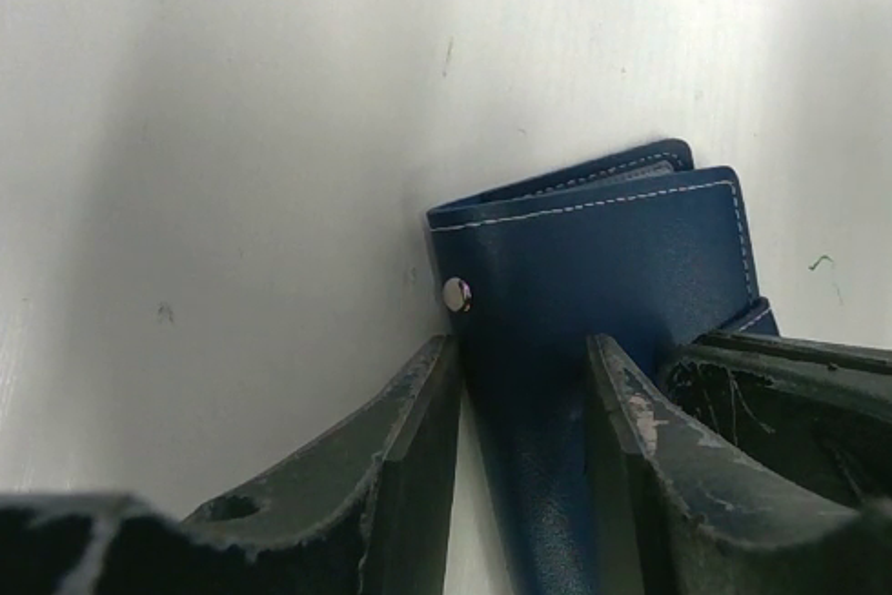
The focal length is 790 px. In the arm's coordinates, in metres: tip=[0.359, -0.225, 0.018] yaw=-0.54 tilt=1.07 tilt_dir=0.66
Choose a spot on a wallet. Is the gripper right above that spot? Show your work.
Wallet: pixel (599, 248)
Spot straight below the gripper: (519, 353)
Error right in the image: about 0.016 m
Error up in the image: about 0.020 m
Image right, in the arm's axes = (cos(yaw), sin(yaw)) = (cos(-0.54), sin(-0.54)) = (0.858, -0.514)
Image up, in the arm's axes = (-sin(yaw), cos(yaw)) = (0.514, 0.858)
Move = error right * image right + error up * image up = 0.016 * (0.858, -0.514) + 0.020 * (0.514, 0.858) = (0.024, 0.009) m
Target = tip + move = (0.359, -0.225) + (0.024, 0.009) = (0.383, -0.216) m
Length of the move = sqrt(0.024^2 + 0.009^2) = 0.026 m
Lined up (within 0.02 m)? 0.026 >= 0.02, so no
